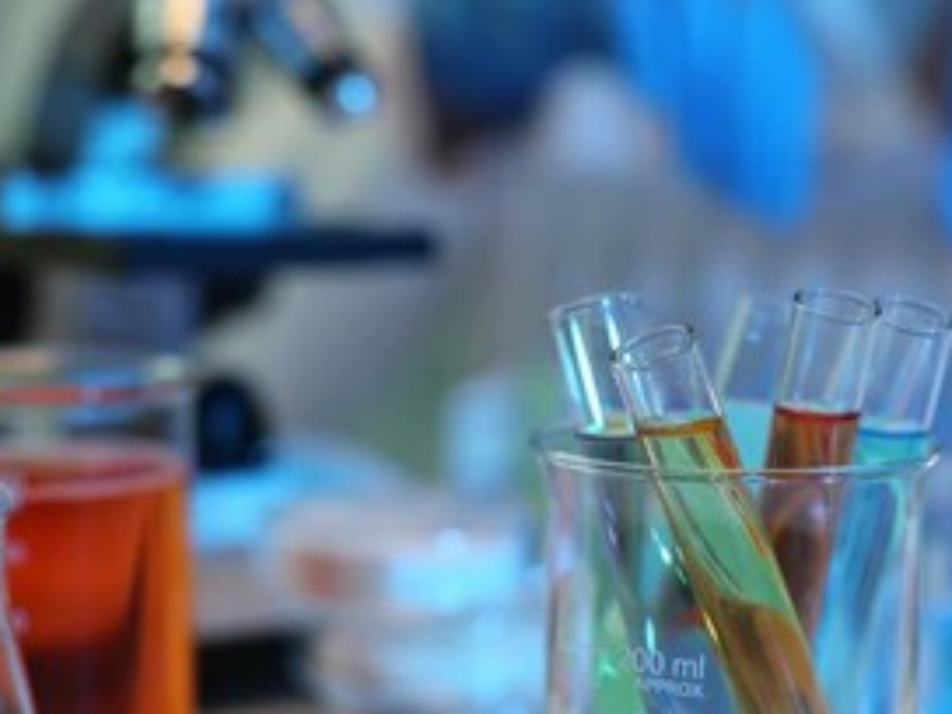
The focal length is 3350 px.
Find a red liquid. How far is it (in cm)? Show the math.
Pixel: (806, 502)
Endpoints: (806, 631), (810, 411)
Size in pixels = √((810 - 806)² + (631 - 411)²) = 220 px
Actual size ≈ 4.3 cm
Distance from the camera = focal length × actual size / size in pixels = 3350 × 4.3 / 220 = 65.5 cm
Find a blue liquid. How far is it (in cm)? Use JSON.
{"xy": [866, 582], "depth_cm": 66.5}
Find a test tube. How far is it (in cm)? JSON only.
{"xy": [869, 509], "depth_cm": 65.3}
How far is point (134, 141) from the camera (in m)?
0.945
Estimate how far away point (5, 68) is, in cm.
106.8
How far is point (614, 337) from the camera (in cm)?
65.2
